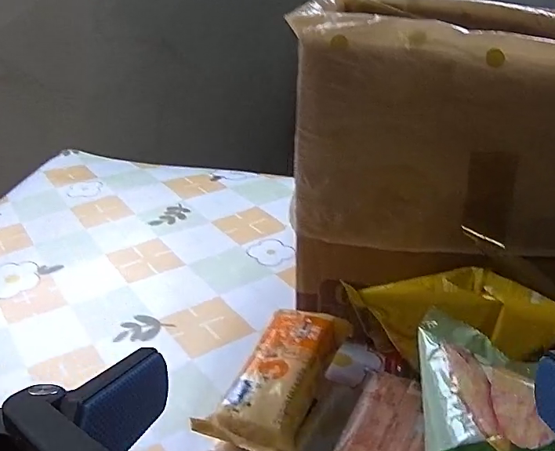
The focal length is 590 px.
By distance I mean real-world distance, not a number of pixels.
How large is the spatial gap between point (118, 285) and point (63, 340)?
6.8cm

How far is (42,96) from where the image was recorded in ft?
3.768

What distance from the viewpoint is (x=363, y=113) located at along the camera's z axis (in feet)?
0.953

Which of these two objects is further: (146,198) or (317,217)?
(146,198)

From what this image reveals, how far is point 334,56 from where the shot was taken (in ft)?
0.951

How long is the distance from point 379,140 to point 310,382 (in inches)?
5.33

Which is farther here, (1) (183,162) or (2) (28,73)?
(1) (183,162)

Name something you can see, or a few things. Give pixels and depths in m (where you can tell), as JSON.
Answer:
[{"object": "desk", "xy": [63, 252], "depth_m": 0.483}, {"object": "orange biscuit packet", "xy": [277, 380], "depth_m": 0.307}, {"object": "green packet", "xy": [479, 416]}, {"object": "cardboard box", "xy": [517, 156], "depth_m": 0.278}]

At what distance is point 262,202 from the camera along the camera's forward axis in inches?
21.21

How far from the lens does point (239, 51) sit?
4.734 ft

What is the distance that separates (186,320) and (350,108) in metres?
0.194

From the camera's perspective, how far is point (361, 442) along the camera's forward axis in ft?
0.914

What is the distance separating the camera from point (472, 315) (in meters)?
0.266

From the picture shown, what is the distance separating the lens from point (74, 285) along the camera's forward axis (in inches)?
17.38

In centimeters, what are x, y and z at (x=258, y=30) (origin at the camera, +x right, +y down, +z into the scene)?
(-5.7, -49.8, 145.6)

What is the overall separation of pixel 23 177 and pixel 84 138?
0.541 feet

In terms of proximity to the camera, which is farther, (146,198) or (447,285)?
(146,198)

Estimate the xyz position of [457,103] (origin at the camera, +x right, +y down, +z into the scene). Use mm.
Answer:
(89, -61, 279)
